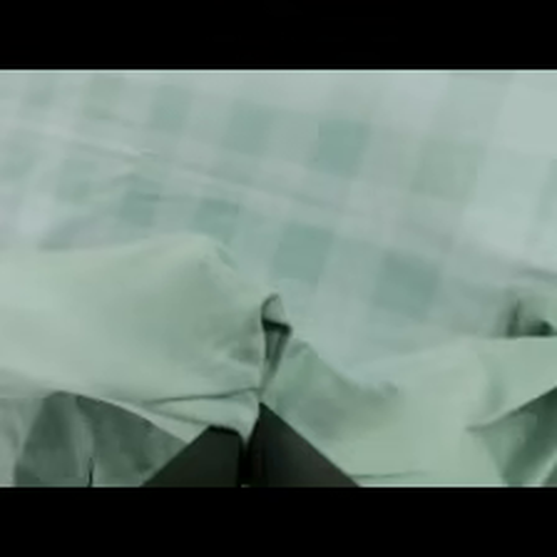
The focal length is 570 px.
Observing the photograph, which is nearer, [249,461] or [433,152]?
[249,461]

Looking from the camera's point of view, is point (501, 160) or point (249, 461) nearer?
point (249, 461)

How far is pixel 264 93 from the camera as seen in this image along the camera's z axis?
0.432 meters

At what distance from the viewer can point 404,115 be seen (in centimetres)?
38.3

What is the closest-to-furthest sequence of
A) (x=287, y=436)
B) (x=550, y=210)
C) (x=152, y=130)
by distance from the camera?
(x=287, y=436), (x=550, y=210), (x=152, y=130)

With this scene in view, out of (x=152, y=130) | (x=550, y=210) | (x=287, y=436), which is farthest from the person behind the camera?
(x=152, y=130)

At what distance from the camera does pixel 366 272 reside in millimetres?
389

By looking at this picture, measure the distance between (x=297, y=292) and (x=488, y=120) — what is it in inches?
6.49

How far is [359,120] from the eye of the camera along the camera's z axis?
397 millimetres

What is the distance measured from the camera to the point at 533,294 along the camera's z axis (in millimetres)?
342

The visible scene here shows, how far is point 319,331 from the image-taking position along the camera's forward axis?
39.8 centimetres

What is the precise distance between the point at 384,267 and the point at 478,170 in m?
0.083

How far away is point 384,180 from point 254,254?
0.349 ft

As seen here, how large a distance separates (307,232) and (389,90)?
11.0cm

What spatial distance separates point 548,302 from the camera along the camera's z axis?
0.338m

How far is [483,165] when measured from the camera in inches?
14.11

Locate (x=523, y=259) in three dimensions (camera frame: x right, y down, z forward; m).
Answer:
(0.170, -0.030, 0.346)

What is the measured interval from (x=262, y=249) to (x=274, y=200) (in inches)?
1.50

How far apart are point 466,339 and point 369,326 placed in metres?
0.061

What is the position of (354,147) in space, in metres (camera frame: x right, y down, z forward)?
(0.079, -0.113, 0.398)

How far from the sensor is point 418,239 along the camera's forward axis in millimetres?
374

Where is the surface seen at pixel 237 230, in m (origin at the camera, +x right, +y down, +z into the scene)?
(-0.003, -0.061, 0.435)

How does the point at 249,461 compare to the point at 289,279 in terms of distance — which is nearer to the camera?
the point at 249,461
